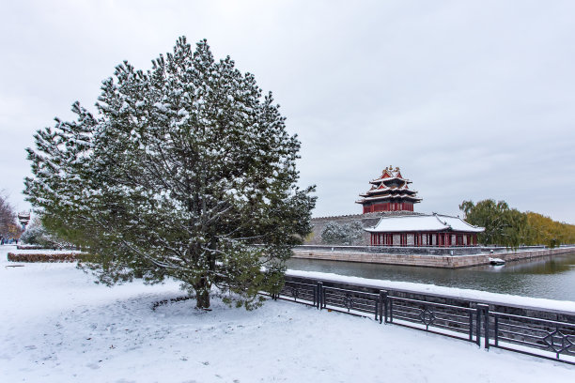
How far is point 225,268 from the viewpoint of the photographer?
698 cm

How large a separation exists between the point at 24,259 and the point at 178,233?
1682 centimetres

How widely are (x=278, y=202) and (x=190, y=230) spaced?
6.94ft

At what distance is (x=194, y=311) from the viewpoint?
7961 millimetres

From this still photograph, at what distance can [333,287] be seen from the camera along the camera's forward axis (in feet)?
27.1

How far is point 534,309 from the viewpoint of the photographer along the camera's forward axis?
5.41 metres

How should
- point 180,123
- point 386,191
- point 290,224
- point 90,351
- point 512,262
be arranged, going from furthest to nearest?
1. point 386,191
2. point 512,262
3. point 290,224
4. point 180,123
5. point 90,351

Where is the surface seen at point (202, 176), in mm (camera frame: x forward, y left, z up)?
(7238, 1995, 342)

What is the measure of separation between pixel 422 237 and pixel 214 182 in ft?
101

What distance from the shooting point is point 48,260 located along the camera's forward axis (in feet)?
58.3

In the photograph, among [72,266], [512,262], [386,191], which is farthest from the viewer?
[386,191]

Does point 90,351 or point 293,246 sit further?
point 293,246

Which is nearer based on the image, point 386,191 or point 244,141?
point 244,141

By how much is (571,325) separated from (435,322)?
2.46 meters

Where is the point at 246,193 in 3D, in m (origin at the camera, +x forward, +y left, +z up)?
(6.93, 0.92, -0.05)

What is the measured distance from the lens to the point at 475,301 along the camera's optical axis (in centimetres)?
607

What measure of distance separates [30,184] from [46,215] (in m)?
0.73

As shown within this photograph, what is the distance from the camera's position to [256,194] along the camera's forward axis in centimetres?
691

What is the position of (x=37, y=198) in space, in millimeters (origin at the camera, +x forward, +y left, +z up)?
(6473, 5254, -148)

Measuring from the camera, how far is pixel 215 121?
6.85 meters

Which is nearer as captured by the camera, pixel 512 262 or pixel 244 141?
pixel 244 141

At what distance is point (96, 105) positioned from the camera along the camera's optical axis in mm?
7270

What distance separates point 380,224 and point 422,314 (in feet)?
106
